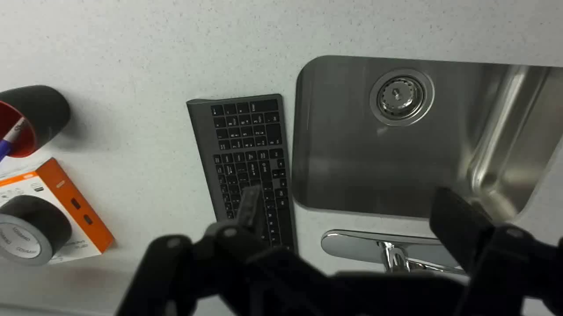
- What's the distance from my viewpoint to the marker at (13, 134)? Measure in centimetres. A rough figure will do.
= 45
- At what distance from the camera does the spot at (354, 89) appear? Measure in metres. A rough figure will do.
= 0.45
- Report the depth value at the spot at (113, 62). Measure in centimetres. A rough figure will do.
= 46
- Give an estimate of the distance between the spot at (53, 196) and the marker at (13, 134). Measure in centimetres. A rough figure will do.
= 13
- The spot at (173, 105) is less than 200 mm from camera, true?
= nope
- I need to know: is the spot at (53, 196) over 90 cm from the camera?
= nope
